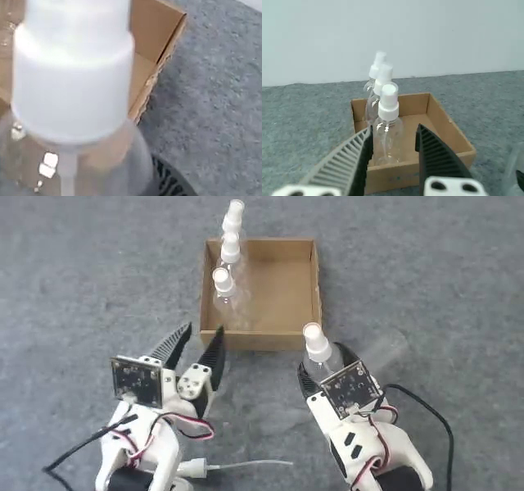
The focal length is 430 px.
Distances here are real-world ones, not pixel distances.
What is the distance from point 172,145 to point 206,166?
2.4cm

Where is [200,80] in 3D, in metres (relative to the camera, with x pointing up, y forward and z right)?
(0.014, 0.330, 0.051)

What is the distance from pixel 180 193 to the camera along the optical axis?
0.108m

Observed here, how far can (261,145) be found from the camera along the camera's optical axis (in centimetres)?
31.0

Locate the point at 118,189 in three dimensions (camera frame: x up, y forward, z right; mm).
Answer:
(-21, 101, -3)

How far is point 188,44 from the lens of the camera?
1.153ft

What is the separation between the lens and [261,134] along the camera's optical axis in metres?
0.315

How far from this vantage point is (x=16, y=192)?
0.325ft

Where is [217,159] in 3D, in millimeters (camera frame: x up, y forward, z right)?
(-39, 289, 54)

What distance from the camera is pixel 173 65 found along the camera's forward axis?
13.05 inches

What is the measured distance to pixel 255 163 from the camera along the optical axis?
0.298 meters

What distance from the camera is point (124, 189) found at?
10.2cm

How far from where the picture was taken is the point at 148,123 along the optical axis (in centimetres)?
28.8
